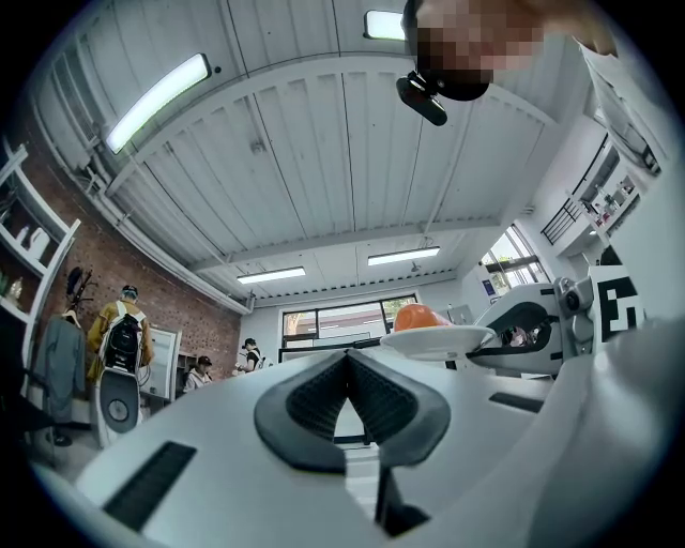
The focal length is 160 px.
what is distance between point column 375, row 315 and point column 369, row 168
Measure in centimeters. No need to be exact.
Best guess: 314 centimeters.
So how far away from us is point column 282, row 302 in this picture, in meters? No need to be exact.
Its depth is about 3.73 meters.
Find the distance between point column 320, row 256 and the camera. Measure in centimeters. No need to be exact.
Point column 320, row 256 sits about 269 centimeters away.
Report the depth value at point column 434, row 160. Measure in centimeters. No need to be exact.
142 centimeters, roughly.
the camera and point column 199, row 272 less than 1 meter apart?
Nope
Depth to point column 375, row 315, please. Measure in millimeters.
I'd say 3782 millimeters.
